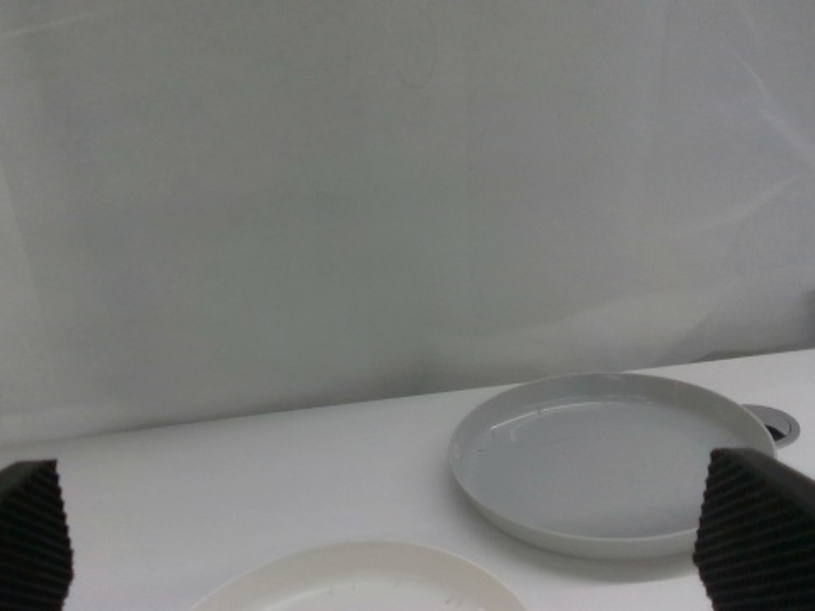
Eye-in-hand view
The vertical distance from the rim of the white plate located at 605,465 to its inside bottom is 0.6 inches.
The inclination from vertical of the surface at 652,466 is 89°.
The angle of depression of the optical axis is 19°.
